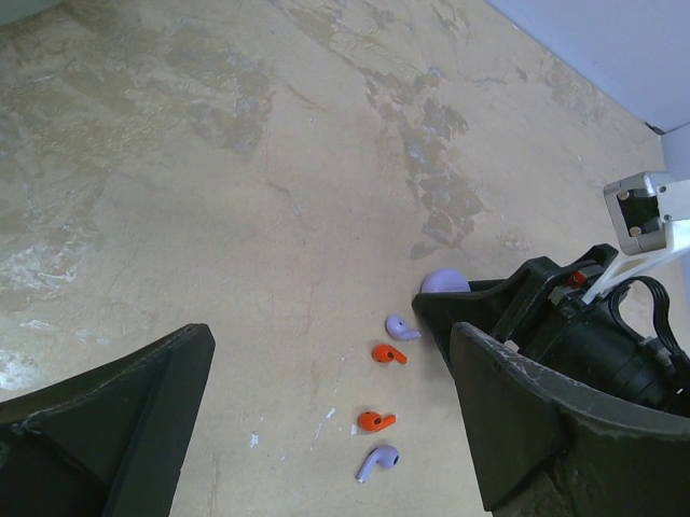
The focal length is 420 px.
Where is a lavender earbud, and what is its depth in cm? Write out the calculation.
Location: (384, 455)
Endpoints: (358, 471), (396, 450)
Span in pixels = √((396 − 358)² + (471 − 450)²) = 43 px
True span ≈ 3.0 cm
Distance from the camera = focal length × true span ÷ span in pixels = 420 × 3.0 ÷ 43 = 29.3 cm
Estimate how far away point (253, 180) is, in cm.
28.1
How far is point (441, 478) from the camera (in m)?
0.321
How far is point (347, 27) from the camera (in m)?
0.358
